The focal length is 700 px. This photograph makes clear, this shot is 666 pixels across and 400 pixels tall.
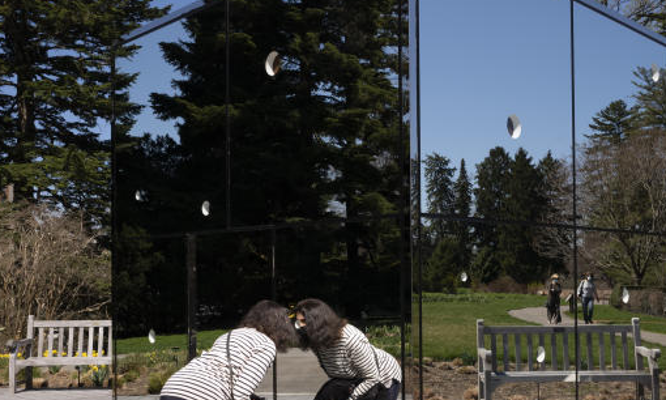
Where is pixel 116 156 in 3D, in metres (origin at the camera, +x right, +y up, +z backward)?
(-1.93, 0.39, -6.66)

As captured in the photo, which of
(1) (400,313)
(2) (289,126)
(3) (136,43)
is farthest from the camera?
(3) (136,43)

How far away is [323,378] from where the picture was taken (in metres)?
4.38

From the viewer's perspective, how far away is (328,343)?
4.17 meters

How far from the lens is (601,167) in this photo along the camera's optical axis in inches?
222

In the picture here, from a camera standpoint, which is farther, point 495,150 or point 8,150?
point 8,150

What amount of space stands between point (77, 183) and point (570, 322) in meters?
20.4

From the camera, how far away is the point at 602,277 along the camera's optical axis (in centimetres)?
542

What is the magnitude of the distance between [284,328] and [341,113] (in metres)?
1.39

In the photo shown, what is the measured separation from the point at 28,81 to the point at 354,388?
2240 cm

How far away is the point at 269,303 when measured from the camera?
13.9 feet

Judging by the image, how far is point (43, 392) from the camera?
10535mm

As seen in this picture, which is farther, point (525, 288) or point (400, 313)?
point (525, 288)

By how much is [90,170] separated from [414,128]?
65.2 ft

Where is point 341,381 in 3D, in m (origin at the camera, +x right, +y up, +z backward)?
(0.06, -1.10, -4.24)

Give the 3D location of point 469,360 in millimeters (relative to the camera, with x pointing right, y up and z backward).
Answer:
(880, -1029, -4411)

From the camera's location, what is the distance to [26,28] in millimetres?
24415

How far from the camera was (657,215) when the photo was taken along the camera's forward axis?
20.0ft

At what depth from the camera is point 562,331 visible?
5.04 metres

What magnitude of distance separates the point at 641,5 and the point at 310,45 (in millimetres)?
27156

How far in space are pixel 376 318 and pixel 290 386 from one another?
892 mm

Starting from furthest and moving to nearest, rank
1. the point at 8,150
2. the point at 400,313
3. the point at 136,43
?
the point at 8,150 > the point at 136,43 > the point at 400,313

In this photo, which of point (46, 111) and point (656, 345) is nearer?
point (656, 345)
